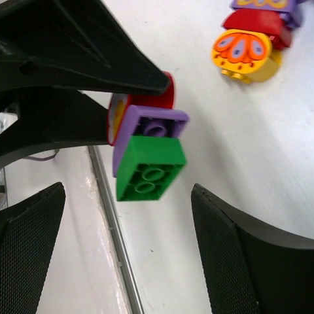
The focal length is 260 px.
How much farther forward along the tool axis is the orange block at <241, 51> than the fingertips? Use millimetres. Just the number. 154
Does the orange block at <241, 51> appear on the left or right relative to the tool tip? right
